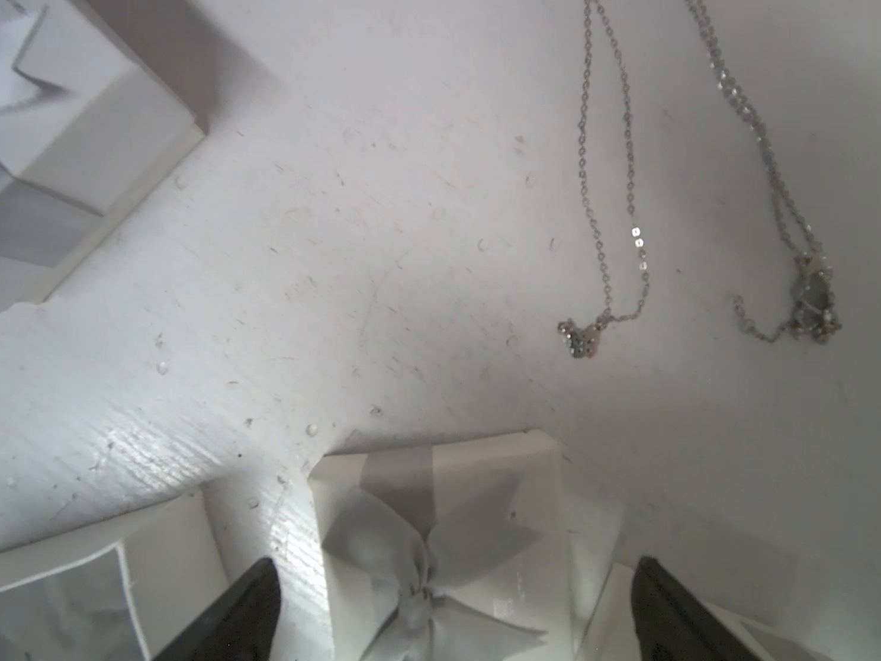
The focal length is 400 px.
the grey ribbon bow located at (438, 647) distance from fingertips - 34 mm
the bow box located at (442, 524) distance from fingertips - 20 mm
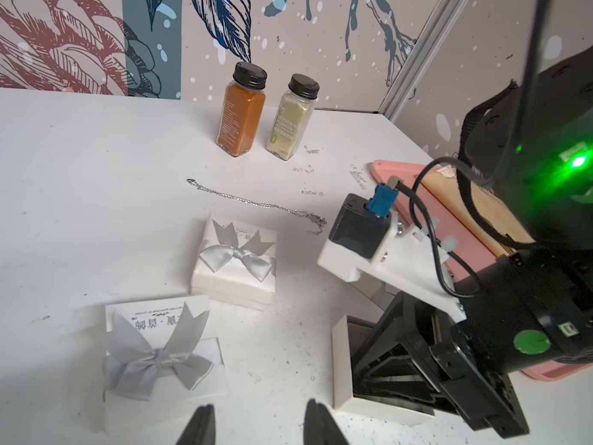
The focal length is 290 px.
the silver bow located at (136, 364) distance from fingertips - 116 mm
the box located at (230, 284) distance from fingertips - 160 mm
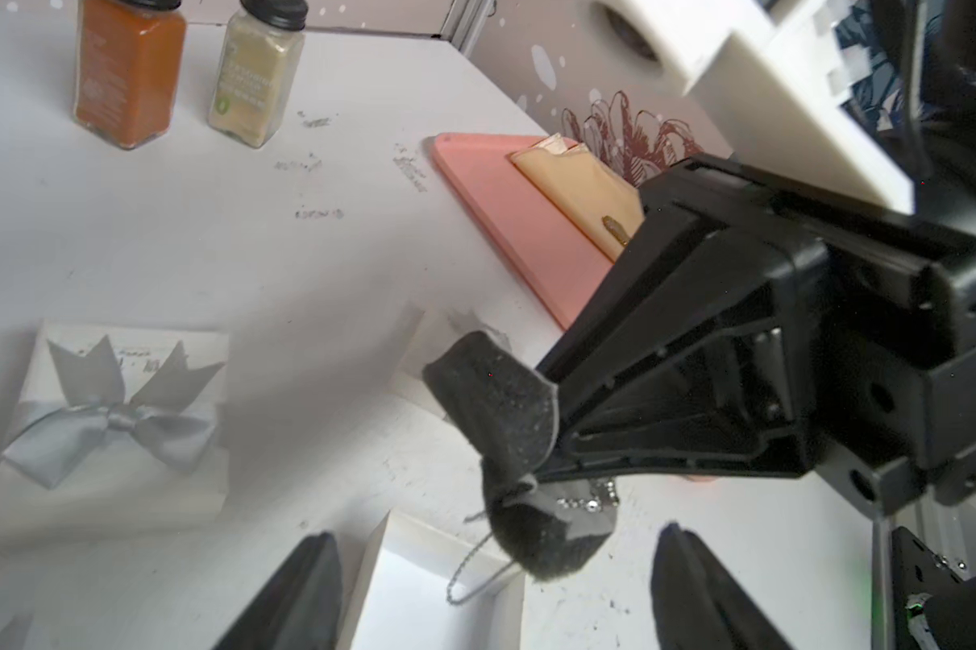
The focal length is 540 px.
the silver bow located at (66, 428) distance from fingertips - 185 mm
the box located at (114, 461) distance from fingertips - 175 mm
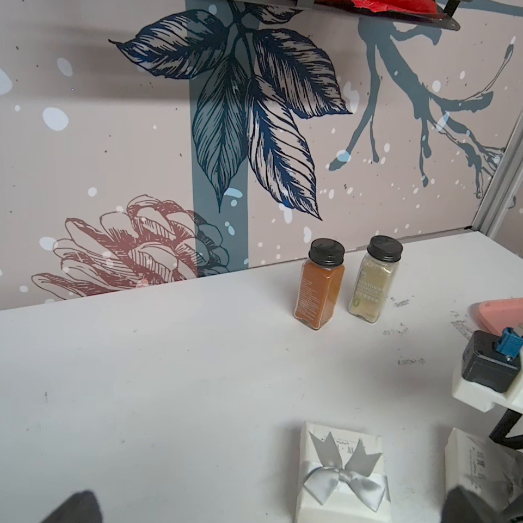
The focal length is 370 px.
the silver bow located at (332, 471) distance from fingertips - 224 mm
